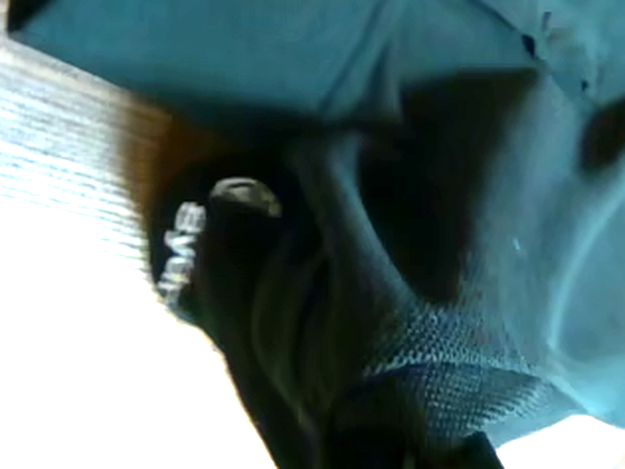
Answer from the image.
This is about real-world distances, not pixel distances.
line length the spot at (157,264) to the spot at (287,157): 5.1 centimetres
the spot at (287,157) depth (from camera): 19.5 centimetres
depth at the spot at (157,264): 20.6 centimetres
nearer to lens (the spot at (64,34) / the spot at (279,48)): the spot at (64,34)
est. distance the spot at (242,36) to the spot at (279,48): 1.2 centimetres
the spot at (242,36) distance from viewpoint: 18.5 centimetres
